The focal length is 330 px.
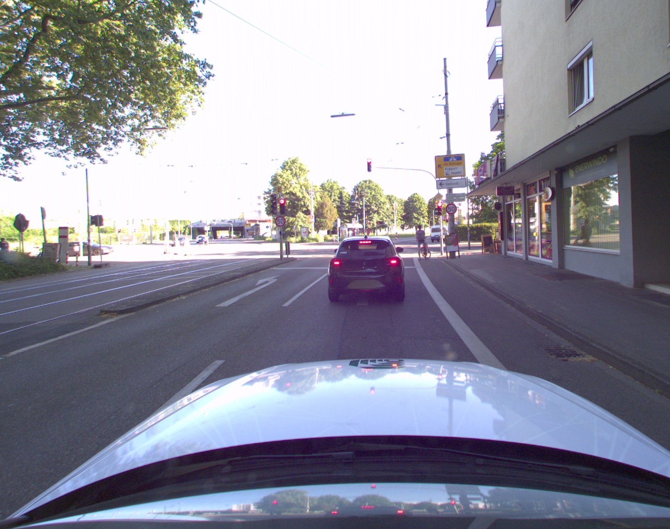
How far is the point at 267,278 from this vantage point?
11.7 metres

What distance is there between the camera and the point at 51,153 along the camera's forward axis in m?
24.6

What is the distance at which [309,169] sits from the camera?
60.4m

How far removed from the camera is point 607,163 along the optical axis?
23.4 feet

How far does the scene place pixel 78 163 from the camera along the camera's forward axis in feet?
82.7

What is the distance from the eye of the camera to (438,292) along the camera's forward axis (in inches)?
319

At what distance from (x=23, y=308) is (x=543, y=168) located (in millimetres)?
14040

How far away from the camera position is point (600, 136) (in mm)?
6178

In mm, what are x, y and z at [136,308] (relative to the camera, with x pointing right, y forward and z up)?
(-3886, 7281, -836)

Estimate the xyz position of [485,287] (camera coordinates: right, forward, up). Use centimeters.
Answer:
(393, 838, -60)

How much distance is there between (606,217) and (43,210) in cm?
2319

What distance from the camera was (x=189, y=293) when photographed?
900cm

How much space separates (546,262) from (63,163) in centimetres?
2637

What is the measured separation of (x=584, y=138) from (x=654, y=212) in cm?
209

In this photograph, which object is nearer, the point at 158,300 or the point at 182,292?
the point at 158,300

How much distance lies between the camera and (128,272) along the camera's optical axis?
15.7m

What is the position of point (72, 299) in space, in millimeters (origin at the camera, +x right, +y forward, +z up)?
(-6360, 9156, -792)

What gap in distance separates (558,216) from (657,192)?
3.60m

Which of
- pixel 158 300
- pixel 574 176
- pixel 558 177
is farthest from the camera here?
pixel 558 177

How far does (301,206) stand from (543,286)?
55.6 m

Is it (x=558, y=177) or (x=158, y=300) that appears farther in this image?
(x=558, y=177)

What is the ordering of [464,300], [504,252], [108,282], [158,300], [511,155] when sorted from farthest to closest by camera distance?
[504,252] > [511,155] > [108,282] > [158,300] > [464,300]
